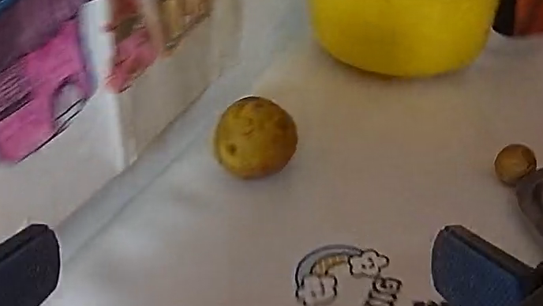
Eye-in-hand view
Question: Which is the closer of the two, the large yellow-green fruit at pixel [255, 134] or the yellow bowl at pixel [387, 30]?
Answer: The large yellow-green fruit

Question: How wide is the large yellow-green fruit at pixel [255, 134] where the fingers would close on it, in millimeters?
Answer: 51 millimeters

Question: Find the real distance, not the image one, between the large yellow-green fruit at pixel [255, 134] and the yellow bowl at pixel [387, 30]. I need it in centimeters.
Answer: 17.4 centimeters

